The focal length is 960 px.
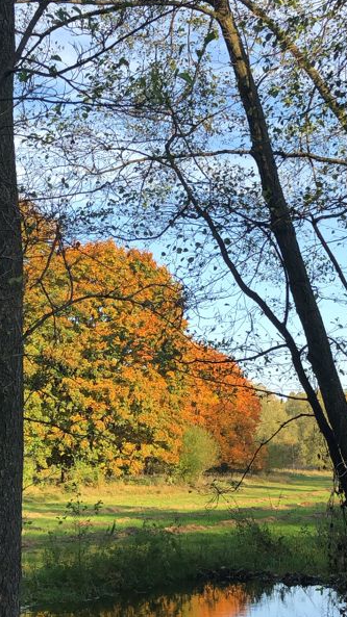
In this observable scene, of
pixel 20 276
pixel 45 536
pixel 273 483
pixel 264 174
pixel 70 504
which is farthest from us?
pixel 273 483

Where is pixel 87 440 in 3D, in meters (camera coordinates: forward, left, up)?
(29.22, 2.64, -4.04)

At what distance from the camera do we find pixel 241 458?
131 ft

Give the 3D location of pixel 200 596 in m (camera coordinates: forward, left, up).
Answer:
(16.68, -0.47, -5.01)

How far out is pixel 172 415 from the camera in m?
31.2

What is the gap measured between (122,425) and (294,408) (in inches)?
452

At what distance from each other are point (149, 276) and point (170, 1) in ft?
13.7

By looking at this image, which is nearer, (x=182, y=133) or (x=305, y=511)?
(x=182, y=133)

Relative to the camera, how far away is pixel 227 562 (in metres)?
19.2

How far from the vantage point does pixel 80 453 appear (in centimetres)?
2690

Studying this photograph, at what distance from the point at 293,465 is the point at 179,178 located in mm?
36493

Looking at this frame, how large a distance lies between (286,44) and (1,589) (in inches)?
244

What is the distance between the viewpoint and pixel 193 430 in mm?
32581

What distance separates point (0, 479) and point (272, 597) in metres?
9.57

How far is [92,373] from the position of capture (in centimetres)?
2640

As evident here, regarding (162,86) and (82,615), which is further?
(82,615)

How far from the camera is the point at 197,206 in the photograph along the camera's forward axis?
33.8 ft

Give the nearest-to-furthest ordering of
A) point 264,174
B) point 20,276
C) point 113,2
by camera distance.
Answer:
point 113,2
point 20,276
point 264,174

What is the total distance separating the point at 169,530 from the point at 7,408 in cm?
1302

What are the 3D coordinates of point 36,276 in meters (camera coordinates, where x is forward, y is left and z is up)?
(10.76, 1.54, 0.36)

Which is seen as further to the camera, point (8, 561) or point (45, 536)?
point (45, 536)

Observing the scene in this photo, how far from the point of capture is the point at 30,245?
902 cm

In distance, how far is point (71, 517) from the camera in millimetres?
22803
